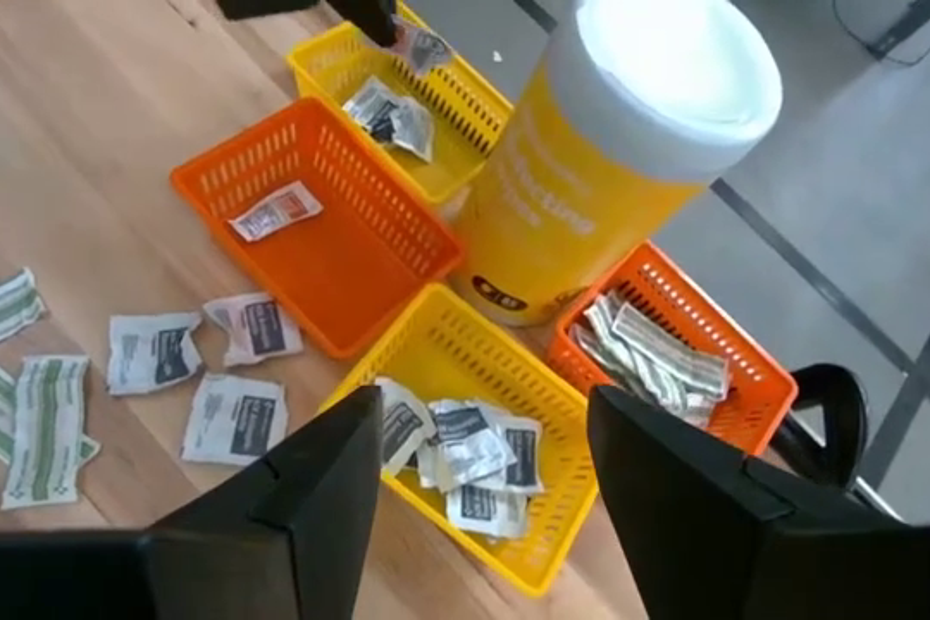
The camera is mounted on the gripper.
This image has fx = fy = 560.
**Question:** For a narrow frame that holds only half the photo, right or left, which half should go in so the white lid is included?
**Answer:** Right

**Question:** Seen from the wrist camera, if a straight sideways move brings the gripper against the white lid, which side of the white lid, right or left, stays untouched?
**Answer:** Right

